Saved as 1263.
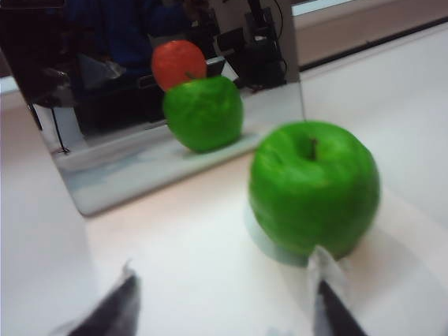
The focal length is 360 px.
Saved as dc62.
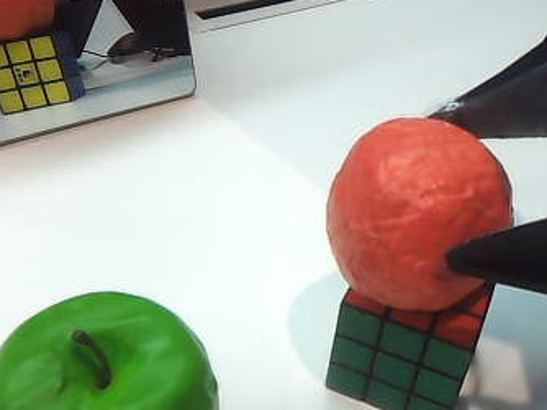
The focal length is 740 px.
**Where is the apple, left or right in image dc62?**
Left.

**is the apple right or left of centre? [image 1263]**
Right.

